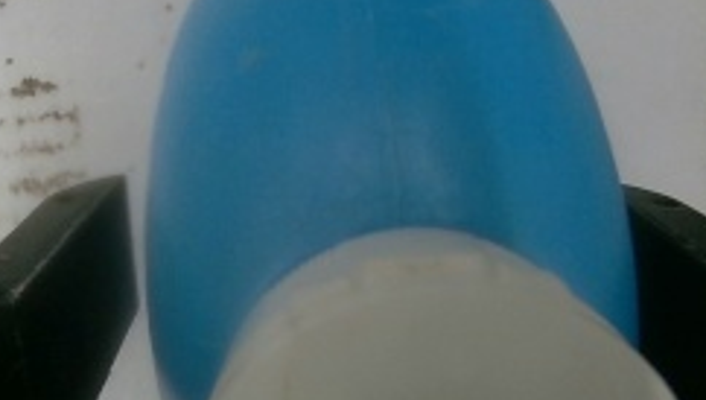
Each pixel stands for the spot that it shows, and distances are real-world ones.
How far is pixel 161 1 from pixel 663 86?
0.568 feet

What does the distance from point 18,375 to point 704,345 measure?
0.080 m

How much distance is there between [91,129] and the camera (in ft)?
0.707

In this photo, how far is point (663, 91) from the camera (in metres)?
0.226

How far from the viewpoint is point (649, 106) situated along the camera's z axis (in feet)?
0.742

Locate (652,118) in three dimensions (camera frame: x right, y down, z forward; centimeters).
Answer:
(10.2, -2.8, 22.7)

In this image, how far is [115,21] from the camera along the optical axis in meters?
0.210

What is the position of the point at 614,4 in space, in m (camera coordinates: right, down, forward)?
(0.086, -0.065, 0.219)

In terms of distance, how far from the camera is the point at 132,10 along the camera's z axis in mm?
209

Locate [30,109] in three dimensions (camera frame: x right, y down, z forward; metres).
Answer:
(-0.114, -0.032, 0.213)

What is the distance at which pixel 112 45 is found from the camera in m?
0.211

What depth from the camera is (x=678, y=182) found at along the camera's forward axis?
0.759 feet

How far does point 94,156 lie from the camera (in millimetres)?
217

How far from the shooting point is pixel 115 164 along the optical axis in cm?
21.8
